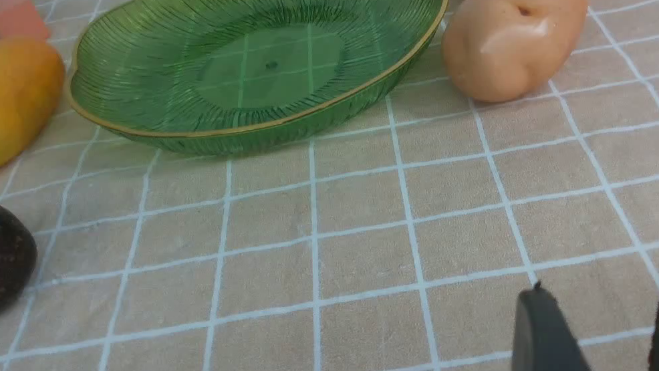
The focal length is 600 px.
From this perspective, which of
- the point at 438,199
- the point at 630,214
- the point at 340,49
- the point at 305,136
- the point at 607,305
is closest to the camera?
the point at 607,305

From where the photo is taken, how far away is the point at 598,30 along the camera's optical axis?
14.86 inches

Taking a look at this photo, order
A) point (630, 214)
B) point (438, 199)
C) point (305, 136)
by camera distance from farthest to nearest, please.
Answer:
point (305, 136) > point (438, 199) > point (630, 214)

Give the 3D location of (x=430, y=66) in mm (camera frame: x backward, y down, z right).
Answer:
(-388, -77, 65)

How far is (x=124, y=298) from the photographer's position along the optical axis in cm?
30.0

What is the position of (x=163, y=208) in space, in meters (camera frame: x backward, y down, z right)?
(-0.342, 0.013, -0.091)

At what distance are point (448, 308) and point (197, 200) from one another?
0.157 meters

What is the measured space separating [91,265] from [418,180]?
17.4cm

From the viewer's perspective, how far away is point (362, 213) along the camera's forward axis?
0.306m

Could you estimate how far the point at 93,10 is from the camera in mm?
564

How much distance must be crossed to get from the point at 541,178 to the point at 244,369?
0.550ft

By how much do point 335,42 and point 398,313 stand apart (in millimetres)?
237

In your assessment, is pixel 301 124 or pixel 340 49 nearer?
pixel 301 124

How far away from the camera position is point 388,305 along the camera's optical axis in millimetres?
263

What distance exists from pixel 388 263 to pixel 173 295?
104 millimetres

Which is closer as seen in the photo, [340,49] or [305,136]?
[305,136]

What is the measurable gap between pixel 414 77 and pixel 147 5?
0.216 meters

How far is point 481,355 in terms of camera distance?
0.236 m

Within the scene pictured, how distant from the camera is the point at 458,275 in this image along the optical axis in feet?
0.873

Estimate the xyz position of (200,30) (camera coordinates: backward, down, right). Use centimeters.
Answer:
(-47.4, -11.9, -9.8)

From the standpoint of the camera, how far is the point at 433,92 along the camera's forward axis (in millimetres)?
367

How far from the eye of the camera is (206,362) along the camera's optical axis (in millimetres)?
264

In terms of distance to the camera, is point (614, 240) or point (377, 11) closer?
point (614, 240)
